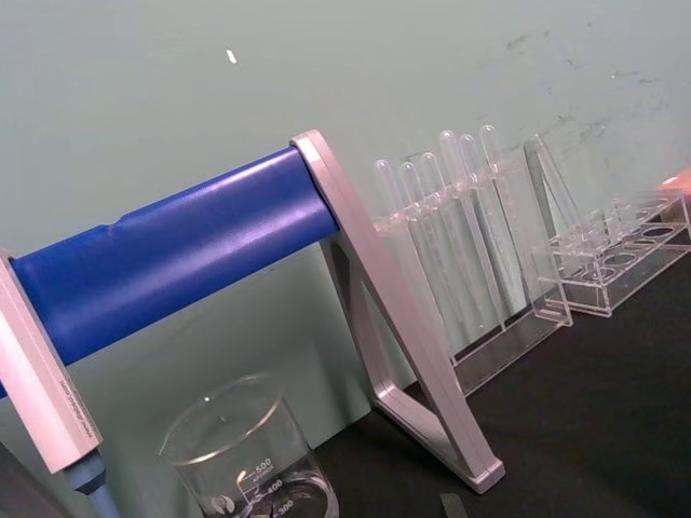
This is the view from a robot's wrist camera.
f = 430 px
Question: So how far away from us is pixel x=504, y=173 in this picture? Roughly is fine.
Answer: 50 centimetres.

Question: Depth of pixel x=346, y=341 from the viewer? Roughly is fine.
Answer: 47 centimetres.

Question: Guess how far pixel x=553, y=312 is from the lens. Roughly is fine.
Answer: 50 centimetres.

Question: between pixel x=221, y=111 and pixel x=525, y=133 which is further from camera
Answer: Pixel x=525, y=133.

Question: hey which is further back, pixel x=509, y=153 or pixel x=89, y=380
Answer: Pixel x=509, y=153.

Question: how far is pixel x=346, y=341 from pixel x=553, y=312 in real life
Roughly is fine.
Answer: 25 centimetres.

